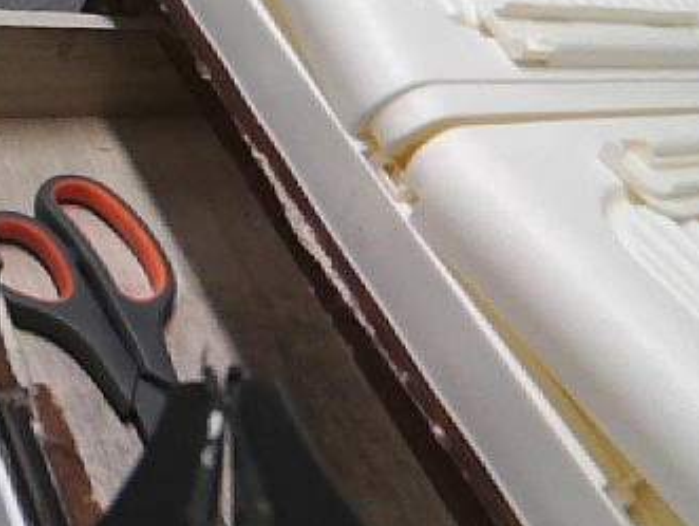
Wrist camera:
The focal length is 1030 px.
From the camera, how far is the spot at pixel (104, 106) in inches? 16.4 inches
What's the depth to the spot at pixel (518, 444) in inches? 10.5 inches
Depth of the spot at pixel (545, 284) from the viewer in inches? 10.1 inches
closest to cam between the spot at pixel (499, 503) and the spot at pixel (13, 233)? The spot at pixel (499, 503)
